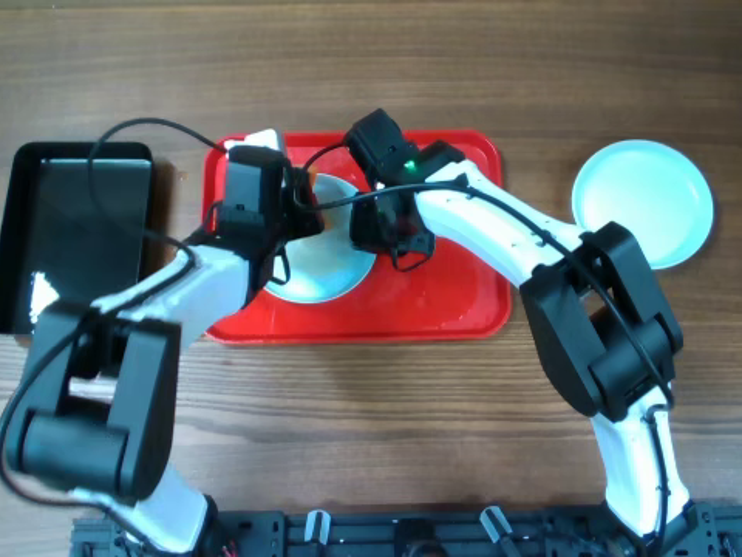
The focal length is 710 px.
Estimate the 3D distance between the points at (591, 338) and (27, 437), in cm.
39.0
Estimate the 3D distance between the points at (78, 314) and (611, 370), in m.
0.378
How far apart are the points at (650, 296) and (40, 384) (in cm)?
42.9
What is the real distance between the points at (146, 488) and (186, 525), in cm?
19.6
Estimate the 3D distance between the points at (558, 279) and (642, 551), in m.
0.344
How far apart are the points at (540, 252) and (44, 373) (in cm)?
35.7
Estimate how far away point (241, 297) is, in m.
0.656
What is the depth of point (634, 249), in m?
0.515
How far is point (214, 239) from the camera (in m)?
0.682
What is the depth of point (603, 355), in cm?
52.3
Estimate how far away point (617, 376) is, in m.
0.523
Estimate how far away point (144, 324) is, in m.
0.476
